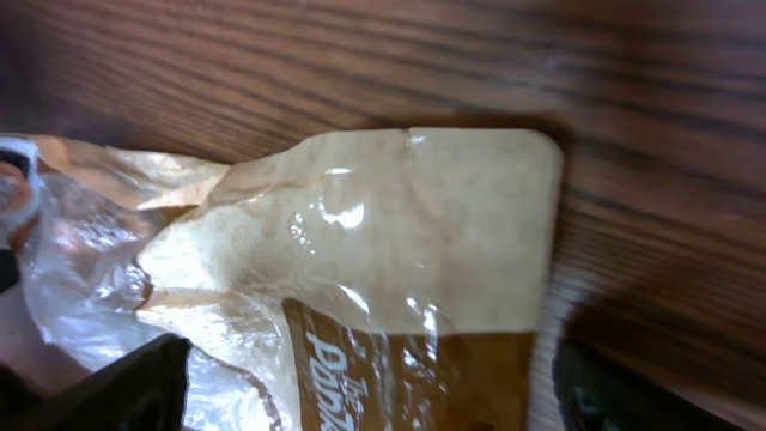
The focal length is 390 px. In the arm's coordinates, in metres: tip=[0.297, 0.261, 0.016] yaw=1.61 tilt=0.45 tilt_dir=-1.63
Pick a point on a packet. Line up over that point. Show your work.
Packet: pixel (347, 269)
Going straight down, the gripper lands at: (378, 356)
Error right in the picture ≈ -0.004 m
Error up in the picture ≈ 0.026 m
Picture right, in the arm's axes = (cos(yaw), sin(yaw)) = (cos(1.61), sin(1.61)) = (-0.039, 0.999)
Picture up, in the arm's axes = (-sin(yaw), cos(yaw)) = (-0.999, -0.039)
Move = error right × picture right + error up × picture up = -0.004 × (-0.039, 0.999) + 0.026 × (-0.999, -0.039) = (-0.026, -0.005) m
Target = tip + move = (0.297, 0.261) + (-0.026, -0.005) = (0.271, 0.256) m
Length of the move = √((-0.026)² + (-0.005)²) = 0.026 m
Already lined up (within 0.02 m)? 0.026 ≥ 0.02, so no
